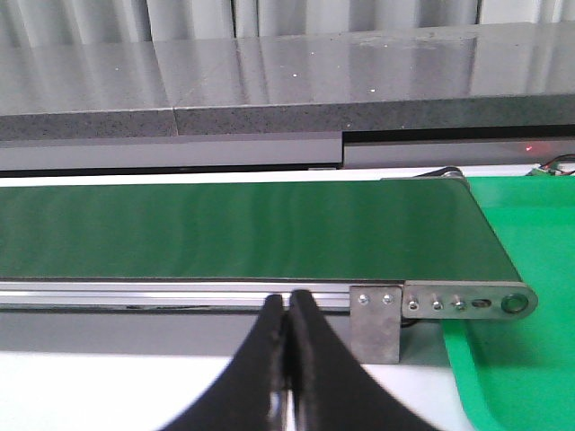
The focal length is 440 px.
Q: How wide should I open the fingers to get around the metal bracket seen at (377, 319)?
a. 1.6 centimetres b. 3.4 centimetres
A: b.
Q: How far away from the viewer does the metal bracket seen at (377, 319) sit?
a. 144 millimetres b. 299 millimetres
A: b.
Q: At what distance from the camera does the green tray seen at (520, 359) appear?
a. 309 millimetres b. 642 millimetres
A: a.
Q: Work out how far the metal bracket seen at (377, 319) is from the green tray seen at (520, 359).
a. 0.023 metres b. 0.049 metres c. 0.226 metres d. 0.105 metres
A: d.
